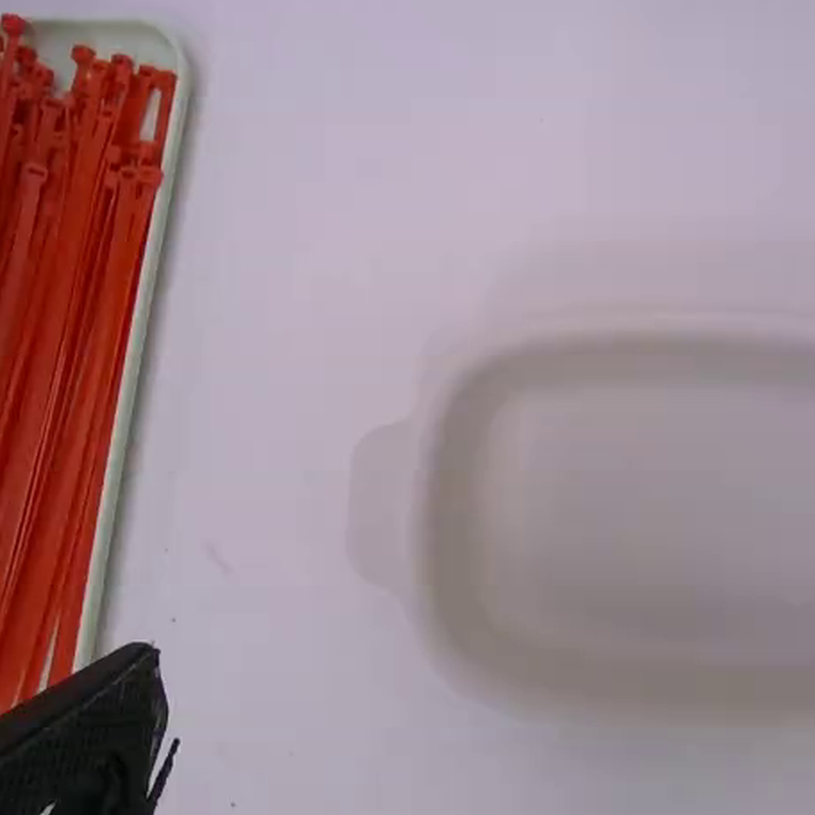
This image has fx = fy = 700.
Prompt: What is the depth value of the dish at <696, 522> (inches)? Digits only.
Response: 11.0

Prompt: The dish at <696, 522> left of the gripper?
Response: No

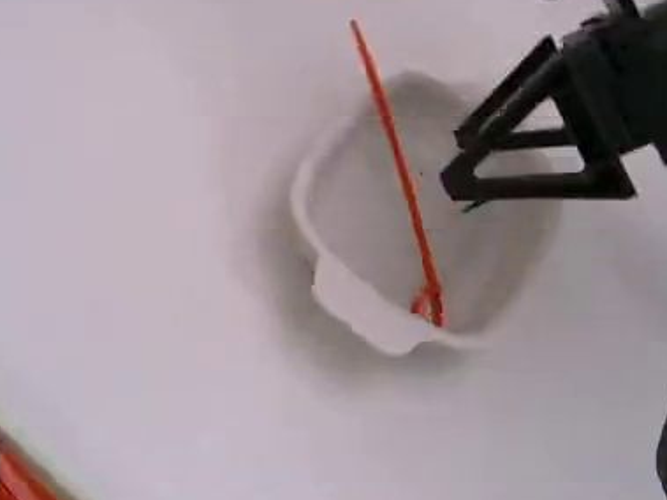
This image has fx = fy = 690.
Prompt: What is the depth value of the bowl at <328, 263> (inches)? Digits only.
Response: 13.2

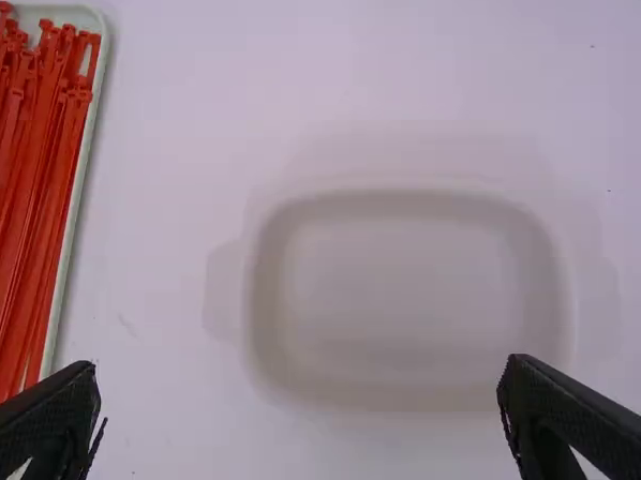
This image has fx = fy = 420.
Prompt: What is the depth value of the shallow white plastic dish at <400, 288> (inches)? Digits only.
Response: 11.2

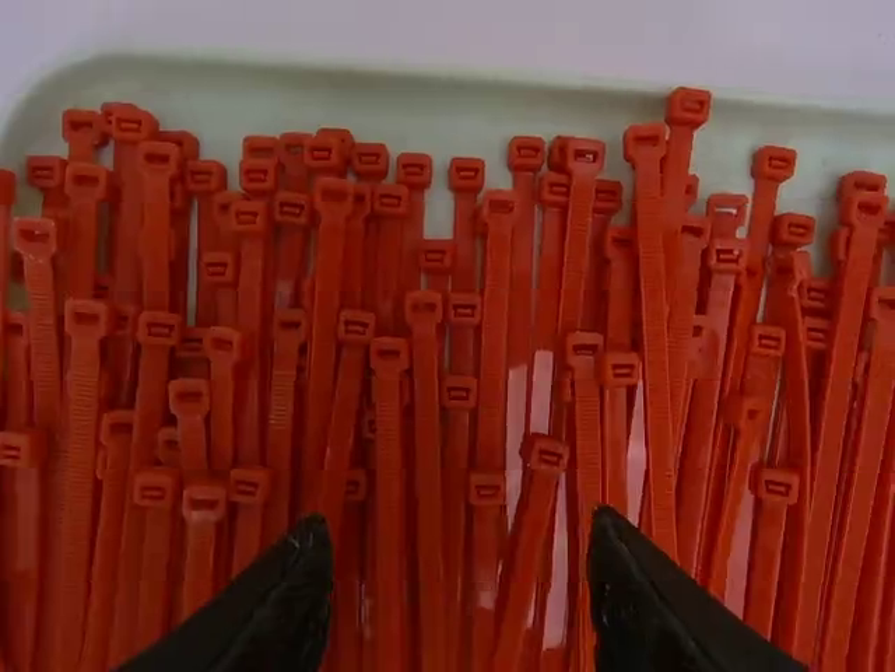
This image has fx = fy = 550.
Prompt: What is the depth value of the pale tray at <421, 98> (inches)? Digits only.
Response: 5.7

